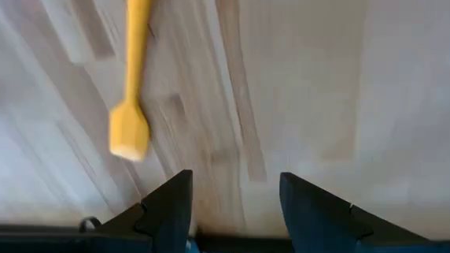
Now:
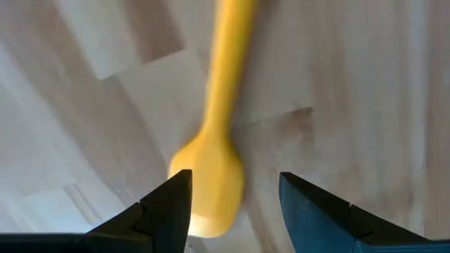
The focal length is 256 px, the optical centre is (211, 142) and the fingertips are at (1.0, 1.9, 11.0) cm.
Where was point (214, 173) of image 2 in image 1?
[130, 121]
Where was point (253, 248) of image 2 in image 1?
[160, 171]
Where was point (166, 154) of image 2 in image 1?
[108, 107]
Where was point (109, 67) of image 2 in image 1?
[78, 59]
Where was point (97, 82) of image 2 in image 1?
[72, 65]
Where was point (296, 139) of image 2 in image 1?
[174, 110]
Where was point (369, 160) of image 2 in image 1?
[213, 129]
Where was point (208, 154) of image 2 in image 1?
[129, 111]
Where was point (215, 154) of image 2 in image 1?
[130, 111]
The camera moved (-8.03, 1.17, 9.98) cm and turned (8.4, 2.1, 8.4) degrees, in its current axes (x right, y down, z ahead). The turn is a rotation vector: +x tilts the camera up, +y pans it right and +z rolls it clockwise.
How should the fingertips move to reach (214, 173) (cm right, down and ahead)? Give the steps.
Same point in image 1: (130, 121)
Lens distortion: small
Corrected for the turn = (130, 121) rotated by (-8.4, -2.1, -8.4) degrees = (120, 171)
Disparity in x = 120 − 214 = -94 px
Pixels from centre = 120 − 211 = -91 px
Depth = (focal length × move right − pixels from centre × move ahead) / disparity = (256 × (-8.03) − (-91) × 9.98) / (-94) = (-2055.68 − (-908.18)) / (-94) = -1147.5 / (-94) = 12.2 cm
Right of the camera = (x − centre x) × depth / focal length = (214 − 211) × 12.2 / 256 = 0.1 cm
Down from the camera = (y − centre y) × depth / focal length = (173 − 142) × 12.2 / 256 = 1.5 cm
From the fingertips = (right, down, depth) − fingertips = (0.1, 1.5, 12.2) − (1.0, 1.9, 11.0) = (-0.9, -0.4, 1.2) cm
Between the fingers? maybe
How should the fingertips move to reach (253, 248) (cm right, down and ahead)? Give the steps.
Same point in image 1: (160, 171)
Lens distortion: small
Corrected for the turn = (160, 171) rotated by (-8.4, -2.1, -8.4) degrees = (156, 218)
Disparity in x = 156 − 253 = -97 px
Pixels from centre = 156 − 211 = -55 px
Depth = (focal length × move right − pixels from centre × move ahead) / disparity = (256 × (-8.03) − (-55) × 9.98) / (-97) = (-2055.68 − (-548.9)) / (-97) = -1506.78 / (-97) = 15.5 cm
Right of the camera = (x − centre x) × depth / focal length = (253 − 211) × 15.5 / 256 = 2.5 cm
Down from the camera = (y − centre y) × depth / focal length = (248 − 142) × 15.5 / 256 = 6.4 cm
From the fingertips = (right, down, depth) − fingertips = (2.5, 6.4, 15.5) − (1.0, 1.9, 11.0) = (1.5, 4.5, 4.5) cm
Between the fingers? no
